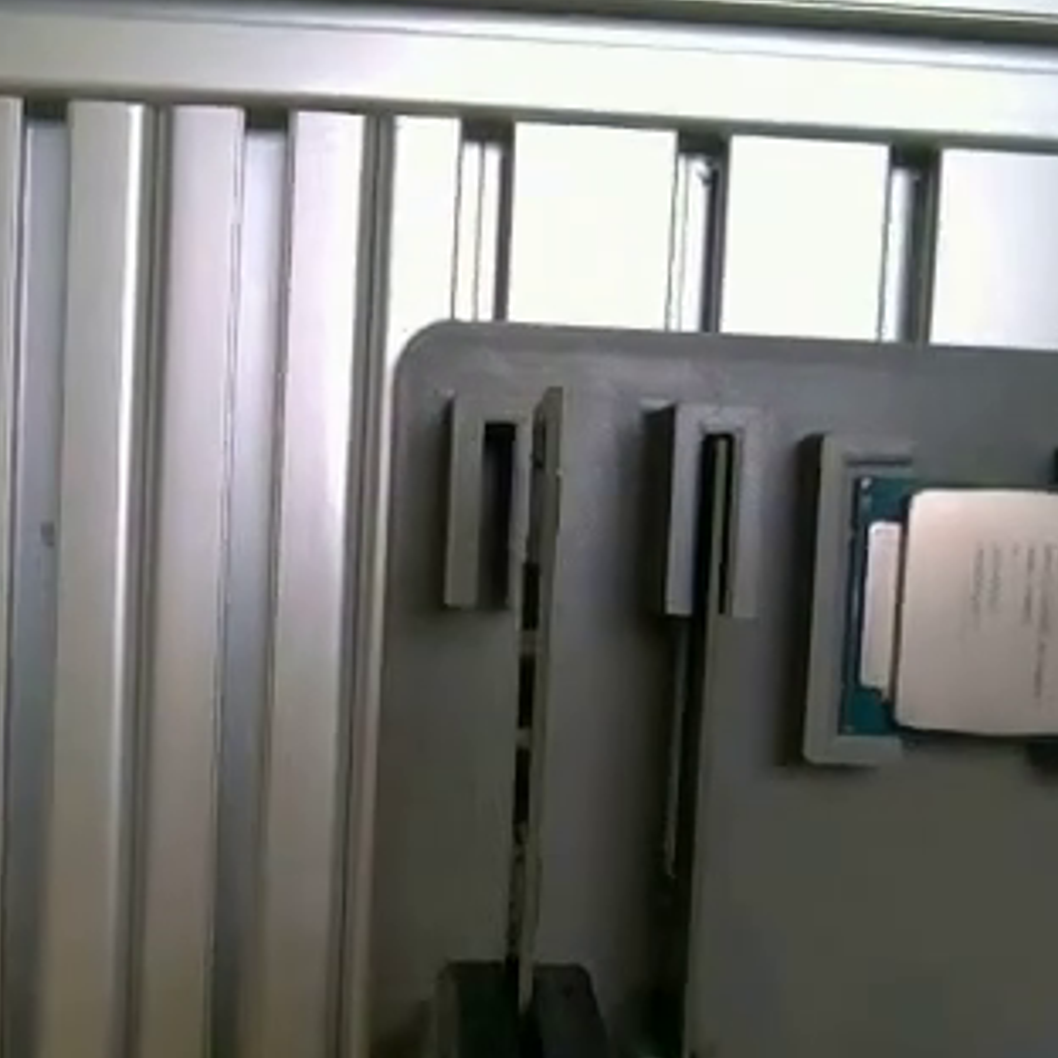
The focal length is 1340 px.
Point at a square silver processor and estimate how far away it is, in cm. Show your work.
Location: (1005, 601)
Edge pixels: (1008, 493), (1008, 734)
Apparent span = 734 - 493 = 241 px
Physical span ≈ 4.1 cm
Distance = focal length · physical span / apparent span = 1340 · 4.1 / 241 = 22.8 cm
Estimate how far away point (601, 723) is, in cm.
24.1
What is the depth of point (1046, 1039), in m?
0.25
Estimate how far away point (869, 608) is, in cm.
22.9
